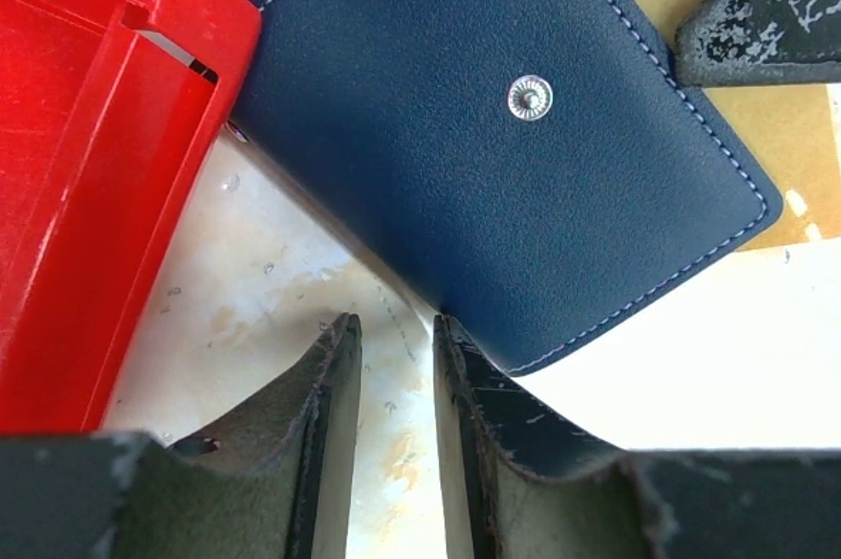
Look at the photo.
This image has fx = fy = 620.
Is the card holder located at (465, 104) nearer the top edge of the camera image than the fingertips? yes
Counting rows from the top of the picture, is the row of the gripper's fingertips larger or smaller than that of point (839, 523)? smaller
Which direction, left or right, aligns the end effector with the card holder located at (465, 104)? right
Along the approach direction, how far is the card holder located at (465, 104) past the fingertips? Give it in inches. 0.9 in
